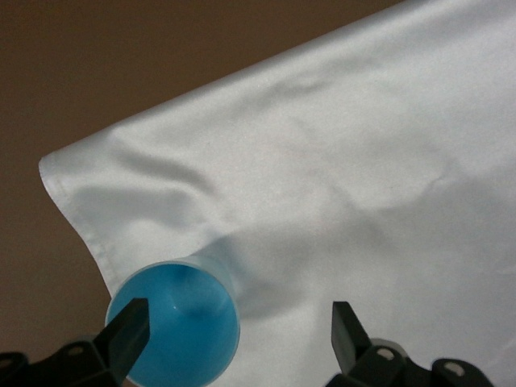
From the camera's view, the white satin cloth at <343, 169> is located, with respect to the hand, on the right.
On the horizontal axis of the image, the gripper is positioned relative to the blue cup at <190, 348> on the right.
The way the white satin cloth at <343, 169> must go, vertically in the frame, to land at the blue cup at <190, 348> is down.
